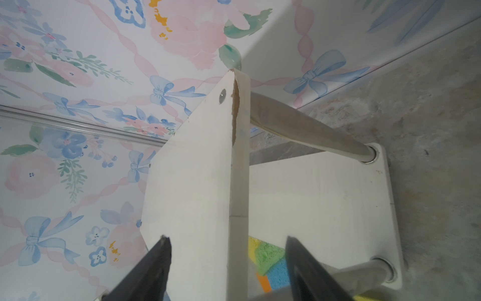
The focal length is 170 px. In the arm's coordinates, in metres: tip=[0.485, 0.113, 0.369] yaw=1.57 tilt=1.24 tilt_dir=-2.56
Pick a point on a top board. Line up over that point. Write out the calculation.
Top board: pixel (198, 181)
Going straight down, the gripper lands at: (225, 247)
Error right in the picture: about -0.059 m
Error up in the picture: about 0.050 m
Picture right, in the arm's axes = (cos(yaw), sin(yaw)) = (cos(1.57), sin(1.57)) = (0.001, 1.000)
Picture up, in the arm's axes = (-sin(yaw), cos(yaw)) = (-1.000, 0.001)
Move = error right * picture right + error up * picture up = -0.059 * (0.001, 1.000) + 0.050 * (-1.000, 0.001) = (-0.050, -0.059) m
New position = tip + move = (0.485, 0.113) + (-0.050, -0.059) = (0.435, 0.054) m
Distance to move = sqrt((-0.050)^2 + (-0.059)^2) = 0.077 m
Lined up before moving (within 0.02 m)? 0.077 >= 0.02, so no
